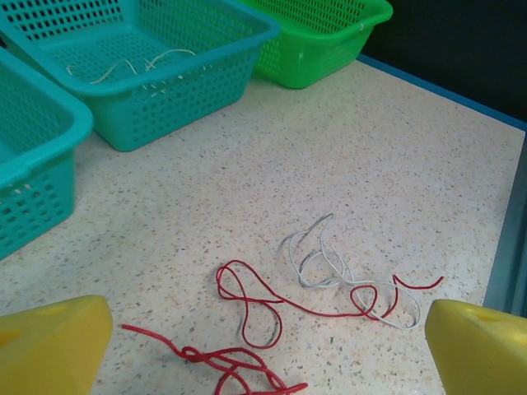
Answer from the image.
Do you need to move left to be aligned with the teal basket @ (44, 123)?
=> Yes
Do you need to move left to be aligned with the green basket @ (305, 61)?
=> No
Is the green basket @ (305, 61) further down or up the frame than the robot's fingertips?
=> In the frame, the green basket @ (305, 61) appears further up.
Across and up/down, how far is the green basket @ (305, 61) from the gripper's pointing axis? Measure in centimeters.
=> Shift 4.9 cm to the right and 3.9 cm up.
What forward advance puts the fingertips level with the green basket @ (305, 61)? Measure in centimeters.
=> Roughly 41.7 cm ahead of the tips.
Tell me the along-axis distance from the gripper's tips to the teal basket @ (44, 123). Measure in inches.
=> 7.8 in or so.
